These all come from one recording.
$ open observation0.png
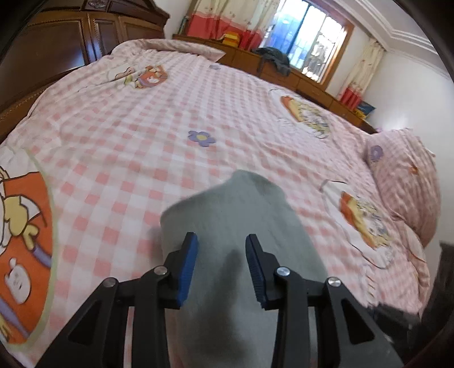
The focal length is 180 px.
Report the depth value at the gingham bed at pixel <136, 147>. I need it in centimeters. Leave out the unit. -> 23.6
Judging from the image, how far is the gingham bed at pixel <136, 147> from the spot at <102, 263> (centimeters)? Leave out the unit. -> 17.8
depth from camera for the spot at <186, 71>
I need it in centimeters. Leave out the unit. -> 54.9
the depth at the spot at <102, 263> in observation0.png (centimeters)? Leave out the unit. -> 11.9
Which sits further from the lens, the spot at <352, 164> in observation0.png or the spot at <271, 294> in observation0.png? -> spot at <352, 164> in observation0.png
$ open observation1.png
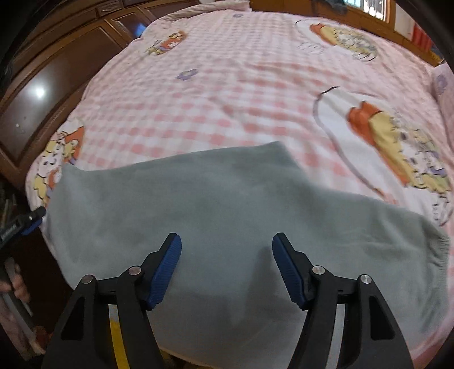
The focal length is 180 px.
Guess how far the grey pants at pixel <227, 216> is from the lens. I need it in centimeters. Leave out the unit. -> 15.1
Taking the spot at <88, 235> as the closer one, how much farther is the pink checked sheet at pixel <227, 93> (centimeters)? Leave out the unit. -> 9.9
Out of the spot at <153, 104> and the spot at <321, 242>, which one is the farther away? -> spot at <153, 104>
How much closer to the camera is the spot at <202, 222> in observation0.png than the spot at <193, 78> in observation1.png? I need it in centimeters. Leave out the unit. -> 16.8
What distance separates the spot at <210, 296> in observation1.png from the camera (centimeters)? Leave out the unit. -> 12.3
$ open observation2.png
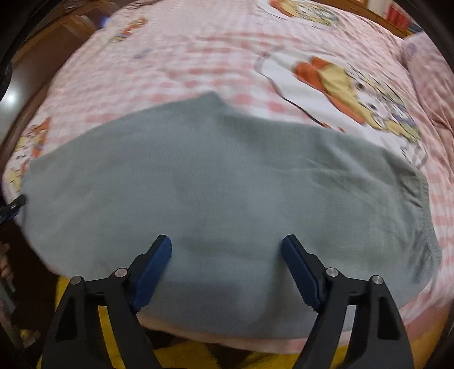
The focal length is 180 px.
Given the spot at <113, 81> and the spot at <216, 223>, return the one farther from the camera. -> spot at <113, 81>
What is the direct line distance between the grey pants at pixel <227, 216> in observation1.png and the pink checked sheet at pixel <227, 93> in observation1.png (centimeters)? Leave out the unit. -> 21.5
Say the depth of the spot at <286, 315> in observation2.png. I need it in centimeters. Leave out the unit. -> 9.6
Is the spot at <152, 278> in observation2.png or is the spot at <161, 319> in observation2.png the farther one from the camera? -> spot at <161, 319> in observation2.png
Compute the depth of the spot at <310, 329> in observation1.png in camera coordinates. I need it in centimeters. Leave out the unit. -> 4.1
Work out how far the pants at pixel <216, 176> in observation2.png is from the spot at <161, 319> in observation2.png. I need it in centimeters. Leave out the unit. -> 12.4
